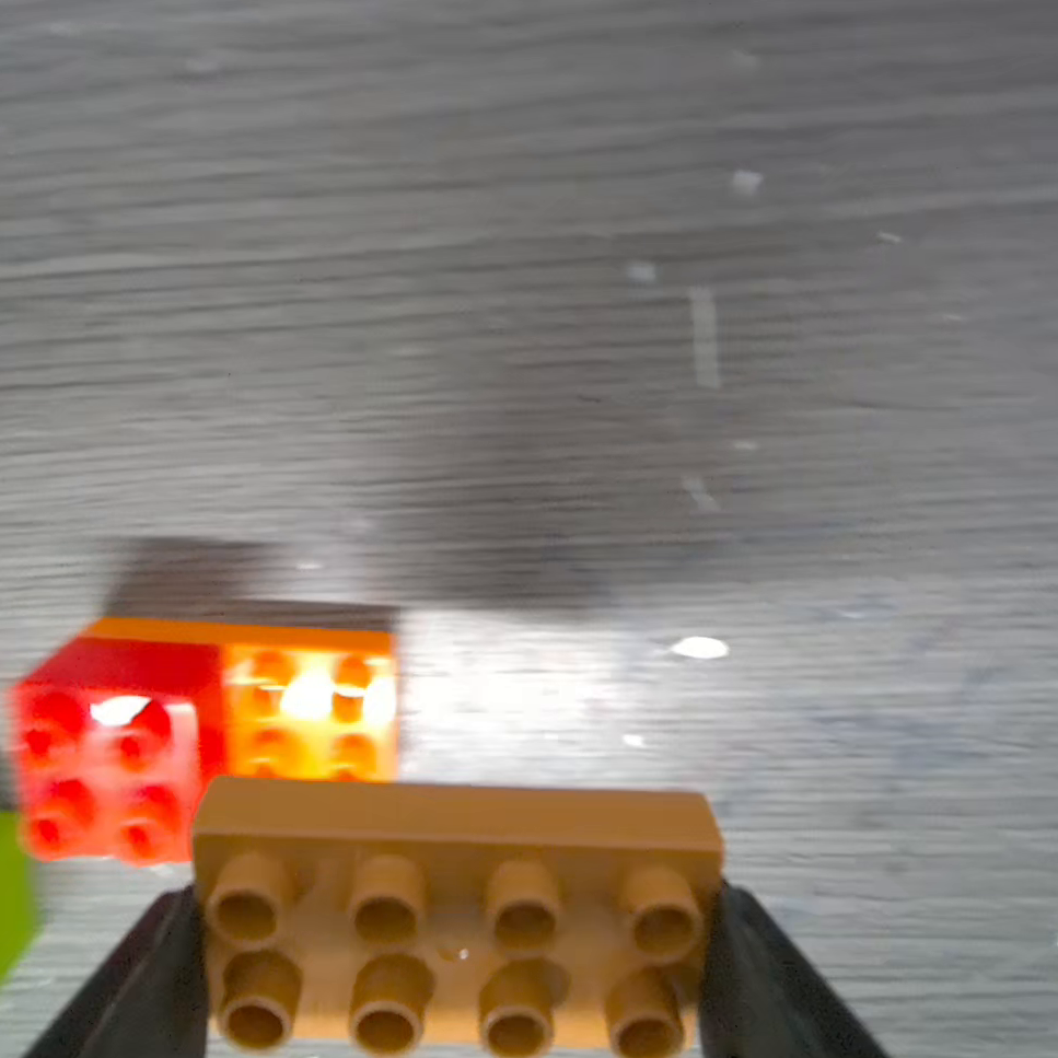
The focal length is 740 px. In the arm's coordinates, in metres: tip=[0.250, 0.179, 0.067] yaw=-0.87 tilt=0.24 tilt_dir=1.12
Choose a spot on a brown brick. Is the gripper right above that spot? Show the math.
Brown brick: pixel (457, 836)
Where the gripper would land: (480, 925)
Gap right in the picture ≈ -0.003 m
Gap up in the picture ≈ 0.017 m
Picture right, in the arm's axes = (cos(yaw), sin(yaw)) = (cos(-0.87), sin(-0.87)) = (0.645, -0.764)
Picture up, in the arm's axes = (-sin(yaw), cos(yaw)) = (0.764, 0.645)
Move = gap right × picture right + gap up × picture up = -0.003 × (0.645, -0.764) + 0.017 × (0.764, 0.645) = (0.011, 0.013) m
Target = tip + move = (0.250, 0.179) + (0.011, 0.013) = (0.261, 0.192) m
Distance to move = √(0.011² + 0.013²) = 0.017 m
Lined up (within 0.02 m)? 0.017 < 0.02, so yes
